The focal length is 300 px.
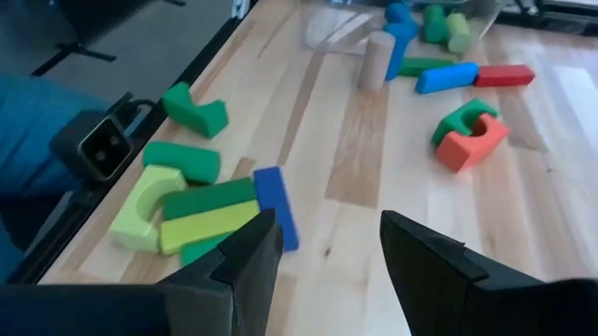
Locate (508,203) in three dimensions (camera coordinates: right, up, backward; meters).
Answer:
(0.186, -0.030, -0.273)

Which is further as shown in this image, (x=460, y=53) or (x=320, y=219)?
(x=460, y=53)

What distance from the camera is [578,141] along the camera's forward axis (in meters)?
0.33

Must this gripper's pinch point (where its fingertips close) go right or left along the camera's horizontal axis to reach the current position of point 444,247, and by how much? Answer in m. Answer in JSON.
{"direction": "right", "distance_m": 0.024}

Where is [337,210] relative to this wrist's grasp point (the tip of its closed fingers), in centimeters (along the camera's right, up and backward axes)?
(1.9, -1.6, -15.2)

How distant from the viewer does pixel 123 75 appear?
172.7 cm

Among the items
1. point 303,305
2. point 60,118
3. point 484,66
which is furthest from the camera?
point 60,118

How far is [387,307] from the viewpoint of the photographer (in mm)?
213

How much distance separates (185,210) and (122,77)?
1.83 meters

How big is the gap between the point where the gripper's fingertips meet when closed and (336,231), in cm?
14.5

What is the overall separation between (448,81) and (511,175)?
0.13 meters

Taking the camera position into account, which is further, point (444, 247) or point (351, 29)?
point (351, 29)

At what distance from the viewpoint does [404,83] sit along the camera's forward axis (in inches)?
14.93

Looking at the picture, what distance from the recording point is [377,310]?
212 mm

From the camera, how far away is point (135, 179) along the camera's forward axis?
10.73 inches

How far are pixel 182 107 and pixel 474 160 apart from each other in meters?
0.28

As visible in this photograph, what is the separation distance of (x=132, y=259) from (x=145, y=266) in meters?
0.01

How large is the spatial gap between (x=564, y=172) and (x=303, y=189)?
262 millimetres

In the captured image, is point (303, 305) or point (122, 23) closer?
point (303, 305)

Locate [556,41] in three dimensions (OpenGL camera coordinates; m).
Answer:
(0.387, 0.197, -0.459)

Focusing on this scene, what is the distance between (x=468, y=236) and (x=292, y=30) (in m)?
0.37

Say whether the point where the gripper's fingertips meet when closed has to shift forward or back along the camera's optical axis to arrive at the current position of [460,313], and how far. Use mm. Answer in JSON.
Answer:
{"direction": "back", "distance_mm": 48}

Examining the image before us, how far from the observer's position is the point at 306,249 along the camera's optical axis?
0.24 m

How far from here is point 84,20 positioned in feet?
6.24

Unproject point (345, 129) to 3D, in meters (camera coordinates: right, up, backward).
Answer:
(0.044, 0.044, -0.324)

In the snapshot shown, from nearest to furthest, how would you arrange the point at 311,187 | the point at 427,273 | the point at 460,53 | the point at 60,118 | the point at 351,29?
1. the point at 427,273
2. the point at 311,187
3. the point at 460,53
4. the point at 351,29
5. the point at 60,118

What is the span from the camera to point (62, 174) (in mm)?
625
